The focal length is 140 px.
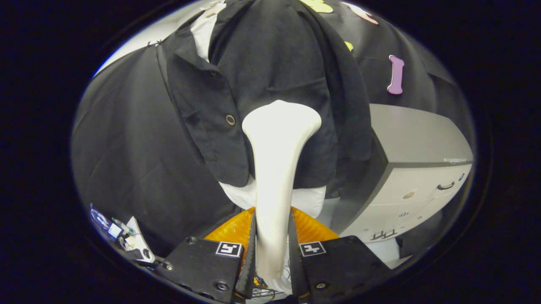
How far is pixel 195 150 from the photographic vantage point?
38.3 centimetres

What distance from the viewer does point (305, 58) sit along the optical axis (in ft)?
0.498

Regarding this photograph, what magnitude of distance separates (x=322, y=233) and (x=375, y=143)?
0.731 feet

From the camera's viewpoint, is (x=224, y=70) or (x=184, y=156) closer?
(x=224, y=70)

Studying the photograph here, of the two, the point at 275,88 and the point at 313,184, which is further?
the point at 313,184

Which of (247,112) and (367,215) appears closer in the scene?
(247,112)

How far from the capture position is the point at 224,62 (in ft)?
0.589

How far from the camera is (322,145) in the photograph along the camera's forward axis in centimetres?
22.1

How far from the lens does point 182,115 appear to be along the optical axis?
11.22 inches

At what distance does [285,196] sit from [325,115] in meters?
0.156

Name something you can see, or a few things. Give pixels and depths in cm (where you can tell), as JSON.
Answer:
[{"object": "white garment steamer", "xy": [277, 169]}, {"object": "grey-topped white drawer cabinet", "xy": [422, 169]}, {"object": "white mannequin torso", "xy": [308, 200], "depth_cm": 29.7}, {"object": "black short-sleeved shirt", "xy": [262, 71], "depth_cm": 17.8}, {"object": "button placket", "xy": [230, 120], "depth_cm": 24.7}]

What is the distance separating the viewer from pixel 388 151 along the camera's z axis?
0.169 meters

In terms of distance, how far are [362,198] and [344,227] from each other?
0.735 ft

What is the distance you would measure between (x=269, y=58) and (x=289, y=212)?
244 mm

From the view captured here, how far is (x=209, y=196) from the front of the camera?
1.137m

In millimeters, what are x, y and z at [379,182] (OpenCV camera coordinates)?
(199, 62, 194)

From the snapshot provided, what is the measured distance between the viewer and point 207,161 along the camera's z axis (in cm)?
34.4

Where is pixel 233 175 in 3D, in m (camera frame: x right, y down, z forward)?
(-0.097, 0.058, 0.316)
